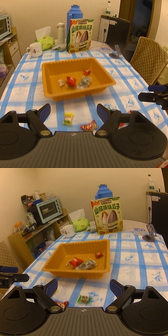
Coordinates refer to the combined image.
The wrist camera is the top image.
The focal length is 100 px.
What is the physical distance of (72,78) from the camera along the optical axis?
44.2cm

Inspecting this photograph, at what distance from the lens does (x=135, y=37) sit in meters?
2.95

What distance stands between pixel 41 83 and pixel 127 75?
47.5 centimetres

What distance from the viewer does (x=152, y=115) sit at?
0.35 metres

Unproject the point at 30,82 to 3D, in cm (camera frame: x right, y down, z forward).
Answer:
(-25.0, -0.6, 40.6)

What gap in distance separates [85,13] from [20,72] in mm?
1139

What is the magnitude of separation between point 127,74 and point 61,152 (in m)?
0.59

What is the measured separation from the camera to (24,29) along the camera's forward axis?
1.01 meters

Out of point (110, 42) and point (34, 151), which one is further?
point (110, 42)

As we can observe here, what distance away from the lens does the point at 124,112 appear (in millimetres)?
351

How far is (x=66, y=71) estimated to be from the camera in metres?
0.48

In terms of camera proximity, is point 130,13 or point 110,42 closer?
point 110,42

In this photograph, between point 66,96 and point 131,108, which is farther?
point 131,108

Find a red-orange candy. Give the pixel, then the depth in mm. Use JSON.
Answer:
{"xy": [89, 126], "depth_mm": 282}

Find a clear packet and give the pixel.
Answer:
(84, 82)

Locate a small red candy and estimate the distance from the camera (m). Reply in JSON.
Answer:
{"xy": [86, 72], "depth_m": 0.483}

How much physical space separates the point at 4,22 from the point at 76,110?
1.37m

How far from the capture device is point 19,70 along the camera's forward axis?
0.46 metres

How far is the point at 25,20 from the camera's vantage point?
3.025 feet

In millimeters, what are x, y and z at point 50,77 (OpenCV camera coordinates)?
(-161, -30, 446)

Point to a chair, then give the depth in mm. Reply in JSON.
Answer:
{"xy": [150, 60], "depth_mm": 810}

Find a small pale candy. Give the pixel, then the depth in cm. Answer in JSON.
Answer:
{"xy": [61, 82], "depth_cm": 41.3}

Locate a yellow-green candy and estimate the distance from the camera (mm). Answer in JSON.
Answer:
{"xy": [68, 118], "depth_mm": 297}
